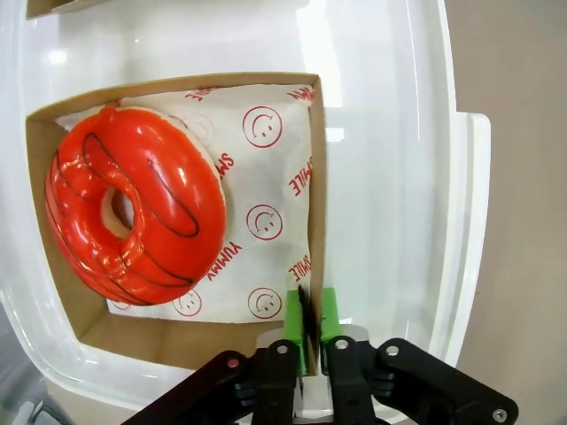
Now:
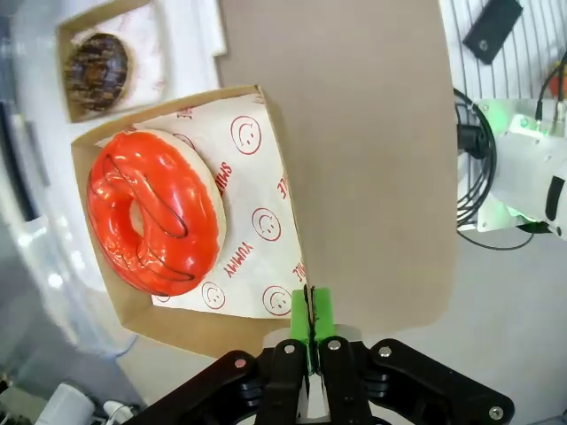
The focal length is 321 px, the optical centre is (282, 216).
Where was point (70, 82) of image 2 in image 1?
out of view
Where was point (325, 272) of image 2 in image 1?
[502, 378]
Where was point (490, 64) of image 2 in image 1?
out of view
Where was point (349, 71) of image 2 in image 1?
out of view
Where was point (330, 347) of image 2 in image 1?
on the gripper
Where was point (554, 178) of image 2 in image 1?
out of view
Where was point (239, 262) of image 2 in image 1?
moved
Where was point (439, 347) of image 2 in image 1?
hidden
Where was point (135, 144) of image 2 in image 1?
moved
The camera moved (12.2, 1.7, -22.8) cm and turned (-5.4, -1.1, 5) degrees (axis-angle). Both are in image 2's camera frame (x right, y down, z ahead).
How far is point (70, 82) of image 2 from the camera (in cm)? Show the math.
In image 1: out of view, so can't triangulate
Depth ≈ 29.9 cm
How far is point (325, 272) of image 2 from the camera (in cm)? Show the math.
In image 1: (502, 378)
Lens distortion: too large to triangulate
Depth ≈ 41.4 cm
